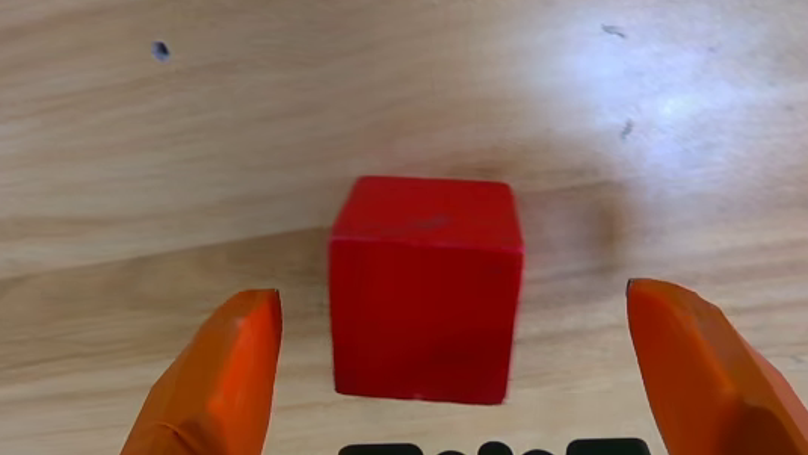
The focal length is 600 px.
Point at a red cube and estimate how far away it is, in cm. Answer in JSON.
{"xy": [426, 287], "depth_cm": 12.0}
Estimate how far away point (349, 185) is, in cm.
15.7
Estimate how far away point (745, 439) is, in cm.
9.6
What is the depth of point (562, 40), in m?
0.137
